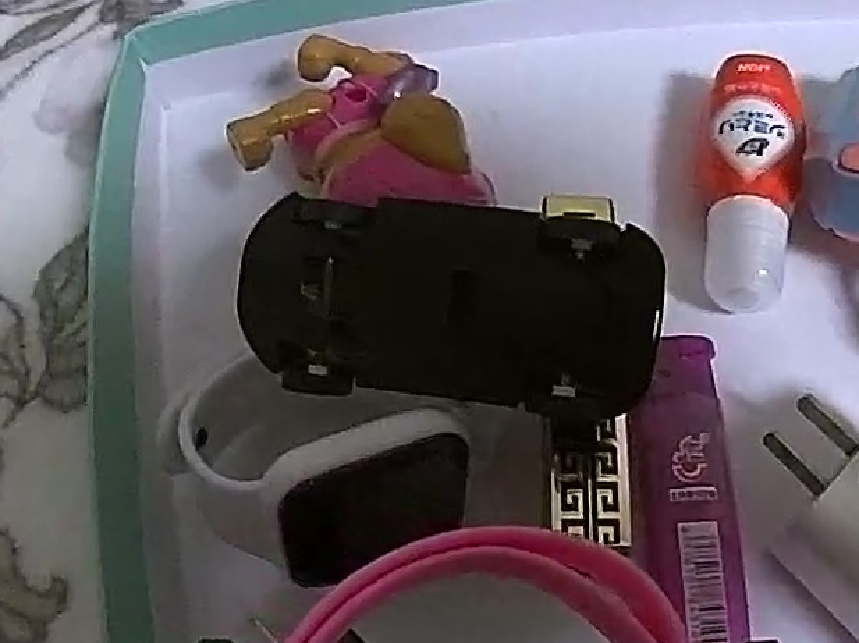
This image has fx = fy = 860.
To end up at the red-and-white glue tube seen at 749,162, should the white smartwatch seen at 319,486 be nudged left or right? right
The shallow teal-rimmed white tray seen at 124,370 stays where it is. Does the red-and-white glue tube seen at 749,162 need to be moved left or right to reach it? left
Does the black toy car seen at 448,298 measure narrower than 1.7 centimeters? No.
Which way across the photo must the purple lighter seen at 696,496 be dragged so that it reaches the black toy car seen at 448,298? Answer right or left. left
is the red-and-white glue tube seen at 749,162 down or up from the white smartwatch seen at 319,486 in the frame up
